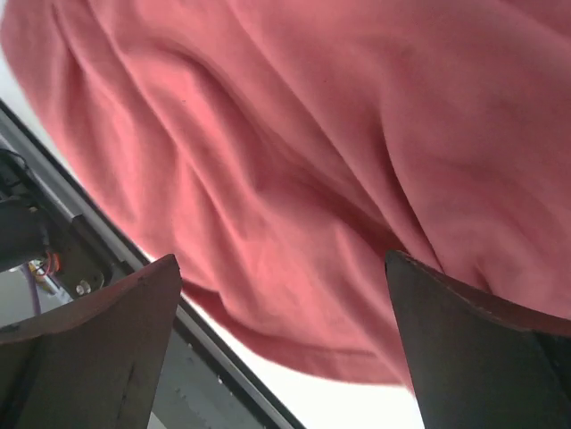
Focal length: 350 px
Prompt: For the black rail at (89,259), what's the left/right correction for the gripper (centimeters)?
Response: 18.6 cm left, roughly.

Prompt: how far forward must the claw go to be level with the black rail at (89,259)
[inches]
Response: About 3.9 in, forward only.

